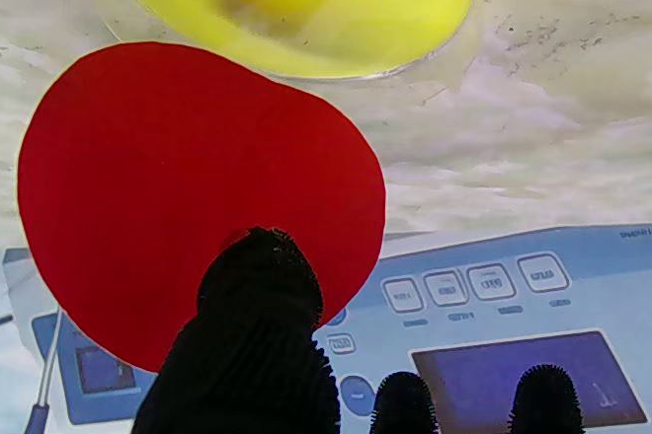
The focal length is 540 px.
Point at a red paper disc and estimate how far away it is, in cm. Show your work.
Location: (179, 154)
Endpoints: (28, 240), (364, 139)
Apparent span = √((364 - 28)² + (240 - 139)²) = 351 px
Physical span ≈ 8.0 cm
Depth = focal length × physical span / apparent span = 540 × 8.0 / 351 = 12.3 cm
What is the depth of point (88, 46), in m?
0.16
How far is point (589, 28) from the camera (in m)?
0.15
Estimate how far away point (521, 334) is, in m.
0.38
